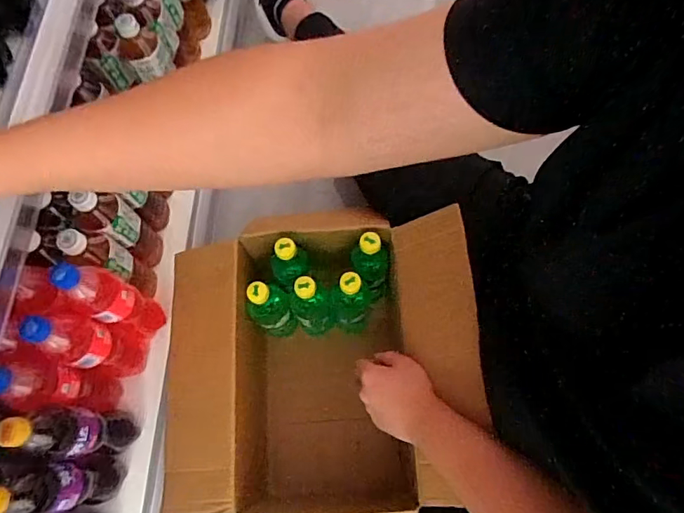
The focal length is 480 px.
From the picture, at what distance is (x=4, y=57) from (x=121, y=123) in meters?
0.19

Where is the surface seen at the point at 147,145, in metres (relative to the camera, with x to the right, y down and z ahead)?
(-0.147, -0.084, 0.371)

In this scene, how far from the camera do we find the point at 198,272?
0.73m

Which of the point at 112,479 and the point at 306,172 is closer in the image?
the point at 306,172

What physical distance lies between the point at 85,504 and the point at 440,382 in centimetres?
50.1

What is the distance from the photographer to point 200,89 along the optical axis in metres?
0.36

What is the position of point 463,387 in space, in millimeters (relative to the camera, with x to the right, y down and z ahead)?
(146, 158, 568)

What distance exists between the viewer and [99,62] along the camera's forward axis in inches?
29.91

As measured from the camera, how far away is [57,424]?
0.56m

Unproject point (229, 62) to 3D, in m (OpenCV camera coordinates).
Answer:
(-0.083, -0.144, 0.364)

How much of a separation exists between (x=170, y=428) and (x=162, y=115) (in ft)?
1.58

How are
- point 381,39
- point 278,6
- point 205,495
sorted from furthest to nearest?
point 278,6 > point 205,495 > point 381,39

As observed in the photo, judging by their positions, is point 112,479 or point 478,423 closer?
point 478,423

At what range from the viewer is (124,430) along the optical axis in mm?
686

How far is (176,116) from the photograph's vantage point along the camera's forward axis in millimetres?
367

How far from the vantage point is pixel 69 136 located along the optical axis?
0.36 meters

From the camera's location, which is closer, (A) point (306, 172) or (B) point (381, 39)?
(B) point (381, 39)

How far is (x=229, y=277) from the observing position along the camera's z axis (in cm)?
73.3

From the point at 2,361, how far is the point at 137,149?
0.36 m

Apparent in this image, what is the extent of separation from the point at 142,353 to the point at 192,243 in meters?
0.22

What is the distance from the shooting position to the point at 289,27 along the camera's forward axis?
1.07m

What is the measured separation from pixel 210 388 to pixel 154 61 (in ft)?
1.67

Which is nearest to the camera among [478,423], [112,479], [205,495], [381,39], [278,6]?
[381,39]
